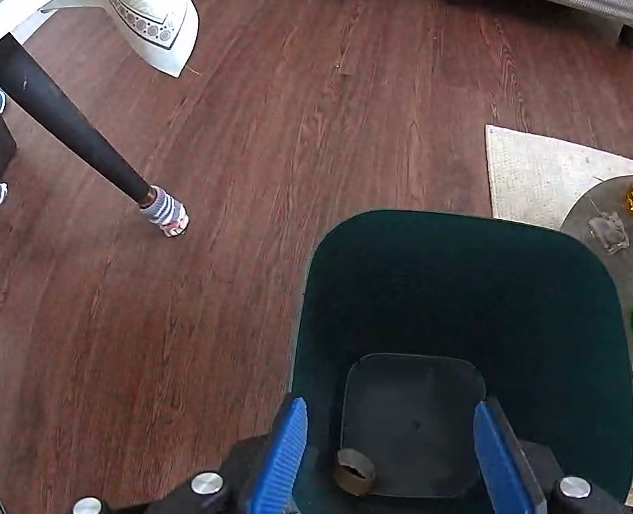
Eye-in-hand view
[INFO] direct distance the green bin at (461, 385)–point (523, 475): 44 cm.
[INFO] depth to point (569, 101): 74 cm.
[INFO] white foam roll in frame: No.
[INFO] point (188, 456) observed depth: 48 cm.
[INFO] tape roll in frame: Yes.
